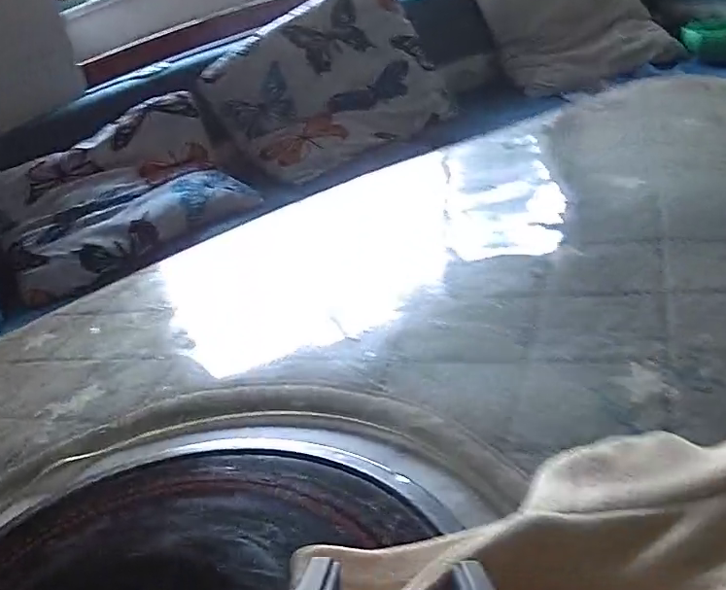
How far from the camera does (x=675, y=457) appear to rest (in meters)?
0.178

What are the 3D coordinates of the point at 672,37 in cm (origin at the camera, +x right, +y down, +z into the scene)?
(94.6, -83.9, 202.4)

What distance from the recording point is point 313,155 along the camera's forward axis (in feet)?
5.930

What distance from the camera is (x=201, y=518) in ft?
0.782

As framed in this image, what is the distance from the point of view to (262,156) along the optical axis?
1823mm

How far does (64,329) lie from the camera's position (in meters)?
0.429

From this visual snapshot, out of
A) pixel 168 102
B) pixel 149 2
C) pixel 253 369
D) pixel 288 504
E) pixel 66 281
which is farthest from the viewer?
pixel 149 2

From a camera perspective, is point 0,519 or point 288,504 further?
point 0,519

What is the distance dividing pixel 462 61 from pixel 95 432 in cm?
198.1

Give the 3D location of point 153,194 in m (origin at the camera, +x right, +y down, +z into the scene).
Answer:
(-0.489, -0.243, 1.639)

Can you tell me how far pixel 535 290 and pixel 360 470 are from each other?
12.7 cm

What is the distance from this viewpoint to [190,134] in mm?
1779

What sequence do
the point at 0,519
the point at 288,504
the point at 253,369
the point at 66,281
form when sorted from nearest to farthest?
the point at 288,504, the point at 0,519, the point at 253,369, the point at 66,281

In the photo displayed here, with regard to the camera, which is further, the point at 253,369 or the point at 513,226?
the point at 513,226

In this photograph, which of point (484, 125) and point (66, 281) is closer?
point (66, 281)

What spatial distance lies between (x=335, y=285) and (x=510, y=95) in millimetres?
1834

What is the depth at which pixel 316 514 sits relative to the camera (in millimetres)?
226

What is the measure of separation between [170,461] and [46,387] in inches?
5.20

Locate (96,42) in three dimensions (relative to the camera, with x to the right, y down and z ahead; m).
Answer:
(-0.932, -0.915, 2.327)

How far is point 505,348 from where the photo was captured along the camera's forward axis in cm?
28.1

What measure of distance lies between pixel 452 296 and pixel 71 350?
0.221 m

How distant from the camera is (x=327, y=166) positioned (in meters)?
1.797

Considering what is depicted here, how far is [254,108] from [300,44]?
0.214 metres
